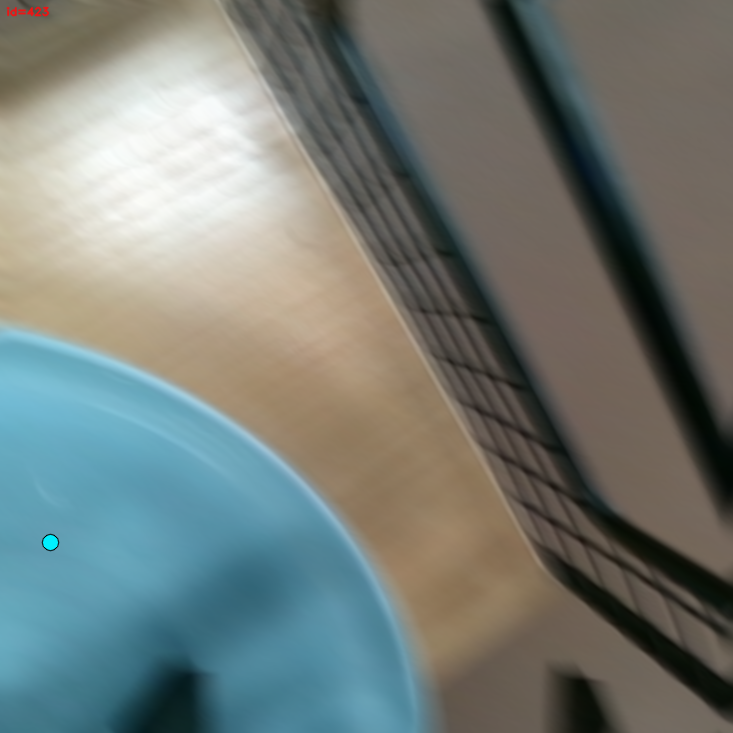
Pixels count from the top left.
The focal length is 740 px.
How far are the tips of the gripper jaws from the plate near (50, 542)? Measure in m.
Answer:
about 0.078 m
